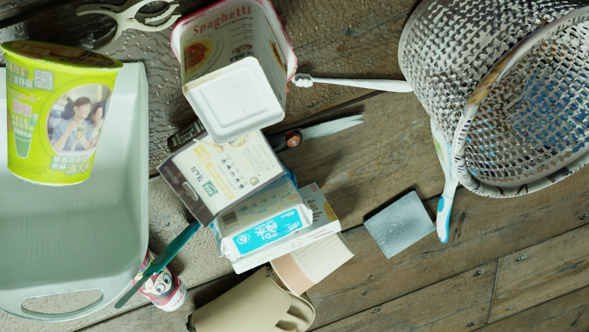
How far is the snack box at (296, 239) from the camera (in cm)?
75.1
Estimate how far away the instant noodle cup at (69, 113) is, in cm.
52.2
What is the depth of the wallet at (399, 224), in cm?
87.9
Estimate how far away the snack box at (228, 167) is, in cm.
64.9
